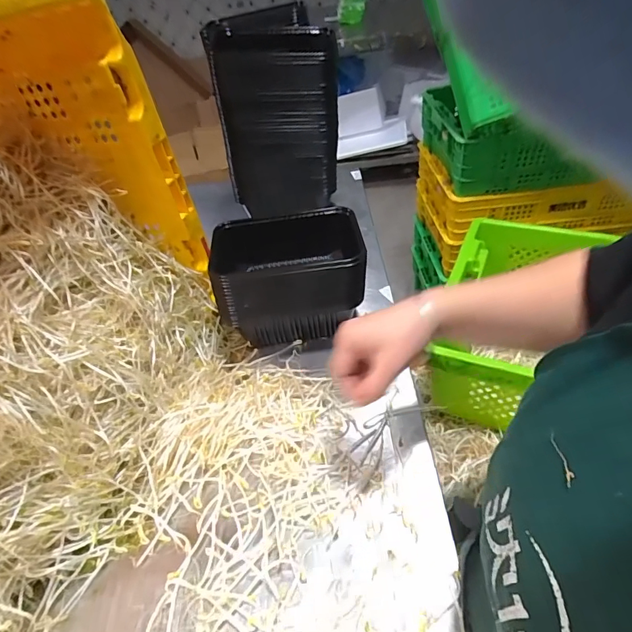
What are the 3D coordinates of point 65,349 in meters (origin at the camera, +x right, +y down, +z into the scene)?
(-0.255, 0.034, 0.440)

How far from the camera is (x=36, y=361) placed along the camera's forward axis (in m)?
0.41

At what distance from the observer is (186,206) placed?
1.834 feet

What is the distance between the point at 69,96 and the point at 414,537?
1.911ft

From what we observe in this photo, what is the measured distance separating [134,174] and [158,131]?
0.198ft

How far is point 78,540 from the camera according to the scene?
1.296 ft

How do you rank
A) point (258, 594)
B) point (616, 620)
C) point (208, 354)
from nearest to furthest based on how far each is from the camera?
1. point (616, 620)
2. point (258, 594)
3. point (208, 354)

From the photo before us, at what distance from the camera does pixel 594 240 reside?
84.2cm

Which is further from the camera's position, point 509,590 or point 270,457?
point 270,457

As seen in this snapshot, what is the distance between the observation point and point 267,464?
0.45 metres

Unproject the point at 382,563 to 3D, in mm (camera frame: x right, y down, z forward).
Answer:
(58, 215, 376)

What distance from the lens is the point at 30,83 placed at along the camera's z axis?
0.50 m

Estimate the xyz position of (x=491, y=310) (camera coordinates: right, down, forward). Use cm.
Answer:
(14.7, -0.5, 36.4)

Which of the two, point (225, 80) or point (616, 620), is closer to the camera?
point (616, 620)

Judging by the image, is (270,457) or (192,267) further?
(192,267)

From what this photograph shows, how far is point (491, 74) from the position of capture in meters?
0.80

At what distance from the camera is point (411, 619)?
34.1 centimetres

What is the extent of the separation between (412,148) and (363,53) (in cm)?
56.8

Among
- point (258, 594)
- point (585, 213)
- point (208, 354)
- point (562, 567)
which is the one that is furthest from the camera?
point (585, 213)

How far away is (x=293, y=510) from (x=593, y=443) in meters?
0.29

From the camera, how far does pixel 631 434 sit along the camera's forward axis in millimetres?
185

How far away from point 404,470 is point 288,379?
167 mm

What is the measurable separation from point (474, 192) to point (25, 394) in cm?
96.9
